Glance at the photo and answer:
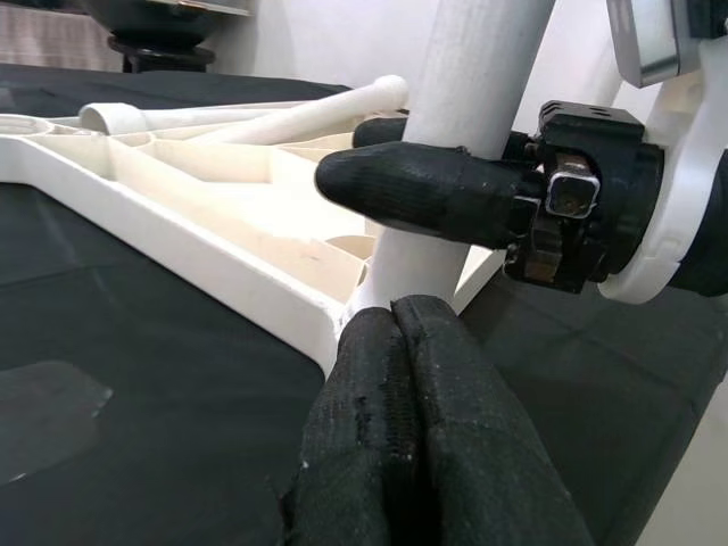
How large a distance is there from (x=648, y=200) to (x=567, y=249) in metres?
0.03

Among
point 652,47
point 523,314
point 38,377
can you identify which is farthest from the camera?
point 523,314

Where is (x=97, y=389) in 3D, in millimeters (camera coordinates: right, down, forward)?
(-111, 49, 189)

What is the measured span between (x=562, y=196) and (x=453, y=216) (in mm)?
33

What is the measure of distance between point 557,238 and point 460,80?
0.06 metres

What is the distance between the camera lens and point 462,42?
13.6 cm

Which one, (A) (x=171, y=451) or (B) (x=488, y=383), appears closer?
(B) (x=488, y=383)

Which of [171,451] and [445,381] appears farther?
[171,451]

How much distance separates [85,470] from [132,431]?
0.02 meters

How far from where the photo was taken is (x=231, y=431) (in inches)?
7.12

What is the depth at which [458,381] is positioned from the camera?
6.6 centimetres

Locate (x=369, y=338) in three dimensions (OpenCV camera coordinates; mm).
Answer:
(0, 11, 77)

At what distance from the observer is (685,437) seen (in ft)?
0.83

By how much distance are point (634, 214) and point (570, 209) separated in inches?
0.75

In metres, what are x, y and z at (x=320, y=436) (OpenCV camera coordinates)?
(-0.006, 0.022, 0.061)

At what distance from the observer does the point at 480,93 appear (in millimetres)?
139

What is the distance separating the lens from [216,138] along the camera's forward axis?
0.39 m

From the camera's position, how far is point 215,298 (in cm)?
25.1

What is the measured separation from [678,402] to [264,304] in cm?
24.3

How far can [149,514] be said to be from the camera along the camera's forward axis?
147 mm

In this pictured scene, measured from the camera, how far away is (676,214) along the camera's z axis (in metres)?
0.13

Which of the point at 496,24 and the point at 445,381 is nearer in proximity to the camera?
the point at 445,381

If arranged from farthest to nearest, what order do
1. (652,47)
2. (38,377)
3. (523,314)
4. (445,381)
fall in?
(523,314)
(38,377)
(652,47)
(445,381)
